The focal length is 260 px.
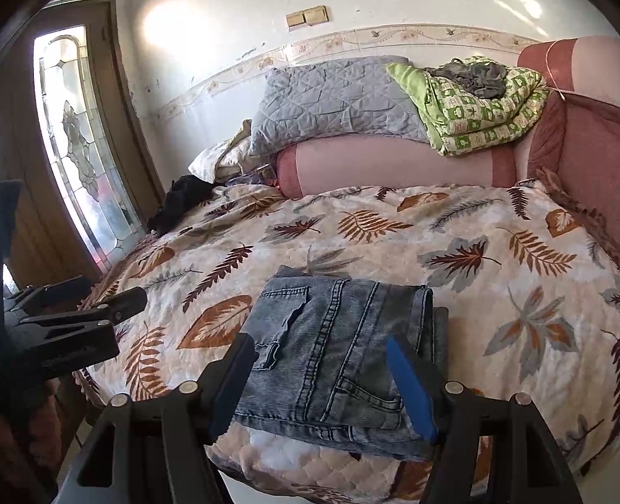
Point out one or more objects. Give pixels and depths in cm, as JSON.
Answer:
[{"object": "jeans", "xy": [335, 350], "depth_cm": 24.4}]

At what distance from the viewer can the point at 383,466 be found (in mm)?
175

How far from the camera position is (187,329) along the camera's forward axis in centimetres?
38.6

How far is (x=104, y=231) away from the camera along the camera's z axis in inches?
38.43

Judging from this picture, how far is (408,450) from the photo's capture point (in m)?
0.167

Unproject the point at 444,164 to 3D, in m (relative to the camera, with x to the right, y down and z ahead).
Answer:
(0.393, -0.264, 0.642)

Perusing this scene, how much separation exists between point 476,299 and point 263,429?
327 millimetres

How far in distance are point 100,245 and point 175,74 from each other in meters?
0.969

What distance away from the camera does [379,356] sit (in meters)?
0.234

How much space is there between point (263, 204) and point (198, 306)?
1.485ft

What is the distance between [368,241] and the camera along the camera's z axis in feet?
1.629

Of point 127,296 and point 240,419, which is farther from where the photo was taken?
point 240,419

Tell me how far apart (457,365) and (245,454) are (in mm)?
268

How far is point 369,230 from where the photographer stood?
0.530 m

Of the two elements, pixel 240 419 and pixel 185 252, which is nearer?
pixel 240 419

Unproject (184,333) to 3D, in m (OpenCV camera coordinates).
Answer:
(-0.215, 0.134, 0.380)

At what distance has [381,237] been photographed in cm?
49.1

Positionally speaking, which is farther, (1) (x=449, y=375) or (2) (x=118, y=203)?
(2) (x=118, y=203)
